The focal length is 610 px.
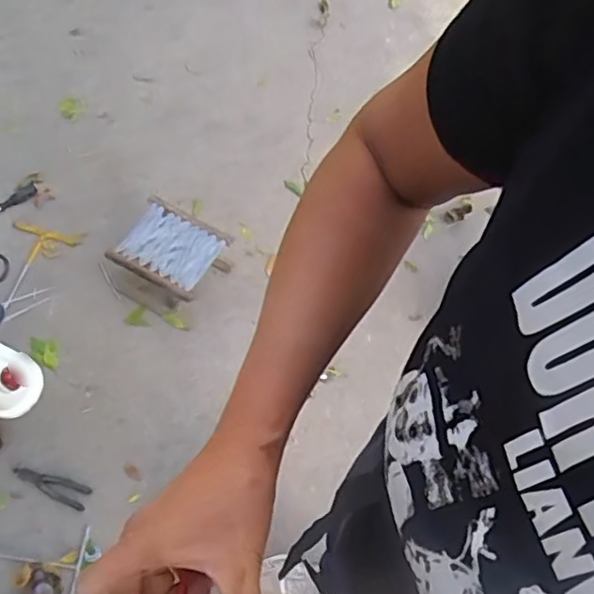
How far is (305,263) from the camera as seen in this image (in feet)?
1.329

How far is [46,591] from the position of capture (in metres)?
1.159

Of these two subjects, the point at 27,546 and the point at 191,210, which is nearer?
the point at 27,546

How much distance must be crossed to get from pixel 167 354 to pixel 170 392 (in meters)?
0.100

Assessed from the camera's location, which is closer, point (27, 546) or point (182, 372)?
point (27, 546)

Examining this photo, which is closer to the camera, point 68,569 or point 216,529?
point 216,529

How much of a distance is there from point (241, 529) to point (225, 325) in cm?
124.4

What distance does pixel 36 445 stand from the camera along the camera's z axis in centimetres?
131.8

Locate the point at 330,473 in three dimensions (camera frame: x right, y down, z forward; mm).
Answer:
(71, 385, 1308)

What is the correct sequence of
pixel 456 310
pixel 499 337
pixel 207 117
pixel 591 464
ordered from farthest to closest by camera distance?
1. pixel 207 117
2. pixel 456 310
3. pixel 499 337
4. pixel 591 464

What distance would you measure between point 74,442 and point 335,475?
1.950 feet

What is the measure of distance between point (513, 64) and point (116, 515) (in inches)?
48.43

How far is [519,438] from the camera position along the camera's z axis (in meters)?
0.218

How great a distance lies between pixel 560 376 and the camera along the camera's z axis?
21.0 cm

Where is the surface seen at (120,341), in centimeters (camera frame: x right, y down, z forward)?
(-43.9, 11.3, 148.7)

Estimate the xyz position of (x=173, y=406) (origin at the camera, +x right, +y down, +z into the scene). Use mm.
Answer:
(-296, 262, 1419)

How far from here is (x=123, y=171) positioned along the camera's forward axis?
5.533 ft

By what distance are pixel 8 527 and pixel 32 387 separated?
377 mm

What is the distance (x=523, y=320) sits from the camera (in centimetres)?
23.1

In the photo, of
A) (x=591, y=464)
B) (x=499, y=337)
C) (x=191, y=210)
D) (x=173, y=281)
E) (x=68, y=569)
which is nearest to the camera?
(x=591, y=464)

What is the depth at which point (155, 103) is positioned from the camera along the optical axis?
1831 mm

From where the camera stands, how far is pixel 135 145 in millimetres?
1738

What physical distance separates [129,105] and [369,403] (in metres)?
1.122
